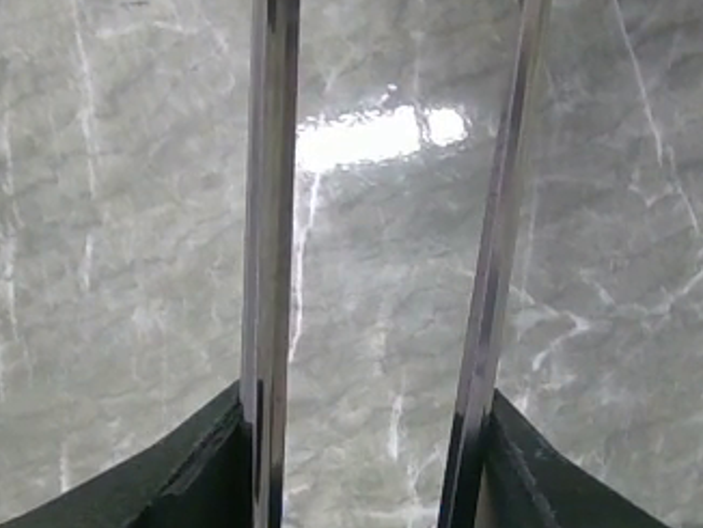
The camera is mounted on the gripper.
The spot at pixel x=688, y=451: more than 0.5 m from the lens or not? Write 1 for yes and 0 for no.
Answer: 0
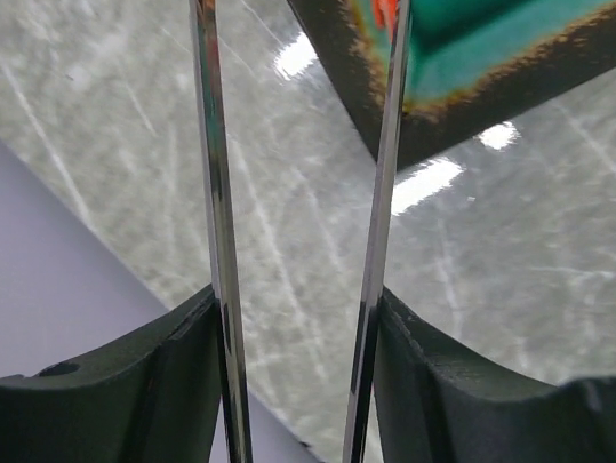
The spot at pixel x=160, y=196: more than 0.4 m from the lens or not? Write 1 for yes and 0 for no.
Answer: 0
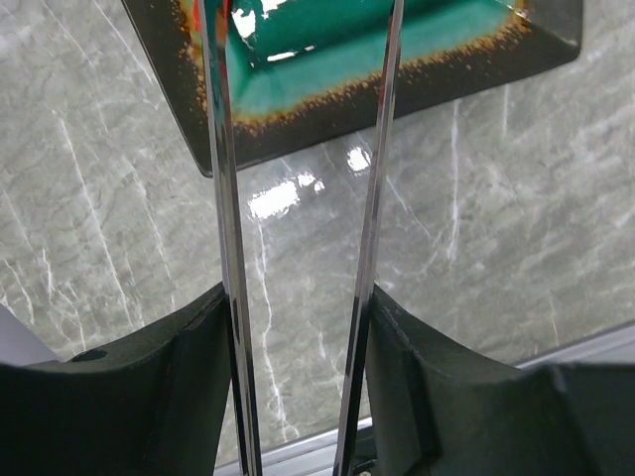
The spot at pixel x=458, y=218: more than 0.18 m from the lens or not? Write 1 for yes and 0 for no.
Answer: 1
